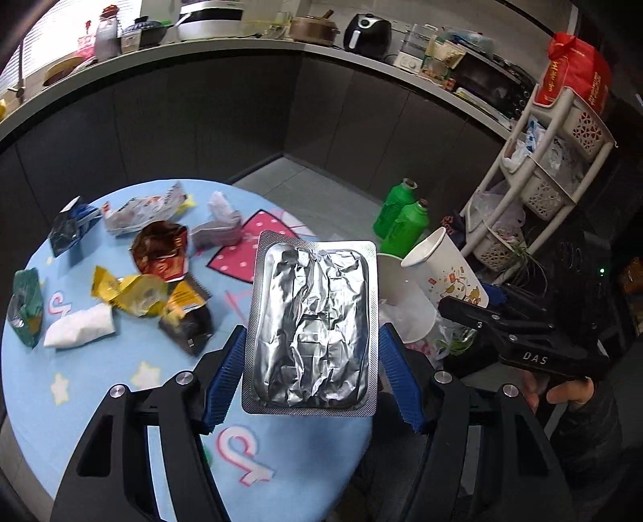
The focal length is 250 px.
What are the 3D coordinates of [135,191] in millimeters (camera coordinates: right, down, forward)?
(-317, -138, 334)

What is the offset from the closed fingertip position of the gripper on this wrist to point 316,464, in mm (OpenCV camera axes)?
(1, 151, 51)

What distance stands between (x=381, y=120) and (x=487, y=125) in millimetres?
545

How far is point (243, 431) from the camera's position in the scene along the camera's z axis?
7.45 inches

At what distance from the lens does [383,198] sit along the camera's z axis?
1.38 metres

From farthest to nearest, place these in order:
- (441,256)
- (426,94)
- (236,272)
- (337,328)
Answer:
(426,94), (236,272), (441,256), (337,328)

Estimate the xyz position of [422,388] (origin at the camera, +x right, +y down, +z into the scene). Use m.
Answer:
(0.036, 0.040, 0.071)

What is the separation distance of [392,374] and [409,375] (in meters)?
0.02

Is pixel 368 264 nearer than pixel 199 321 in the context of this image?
Yes

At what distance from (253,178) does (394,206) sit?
804 millimetres

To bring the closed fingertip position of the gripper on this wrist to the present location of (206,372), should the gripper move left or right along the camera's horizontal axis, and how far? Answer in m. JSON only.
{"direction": "left", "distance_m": 0.039}

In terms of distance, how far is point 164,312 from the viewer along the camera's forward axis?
20.3 centimetres

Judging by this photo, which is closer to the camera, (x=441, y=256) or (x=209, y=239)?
(x=441, y=256)

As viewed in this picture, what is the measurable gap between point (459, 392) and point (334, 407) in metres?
0.07

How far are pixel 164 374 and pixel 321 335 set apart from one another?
0.636 ft

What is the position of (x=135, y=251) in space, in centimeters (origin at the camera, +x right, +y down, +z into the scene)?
(-21.2, -2.2, 23.4)

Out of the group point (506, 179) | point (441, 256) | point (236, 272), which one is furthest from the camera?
point (506, 179)

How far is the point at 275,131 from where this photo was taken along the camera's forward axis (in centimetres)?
129.1

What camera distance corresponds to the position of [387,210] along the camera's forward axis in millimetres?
1092

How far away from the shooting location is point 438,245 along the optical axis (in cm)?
17.4

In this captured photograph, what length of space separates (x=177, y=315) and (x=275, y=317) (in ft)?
0.45

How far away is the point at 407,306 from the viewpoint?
0.54m

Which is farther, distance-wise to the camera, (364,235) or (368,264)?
(364,235)

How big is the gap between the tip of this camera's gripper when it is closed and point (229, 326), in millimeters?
153

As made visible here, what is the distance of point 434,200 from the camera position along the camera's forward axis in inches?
47.41

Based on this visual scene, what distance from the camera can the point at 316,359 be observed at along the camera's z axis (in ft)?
0.37

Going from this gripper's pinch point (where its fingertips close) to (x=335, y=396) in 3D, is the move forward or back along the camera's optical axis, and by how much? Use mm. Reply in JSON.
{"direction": "back", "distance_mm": 21}
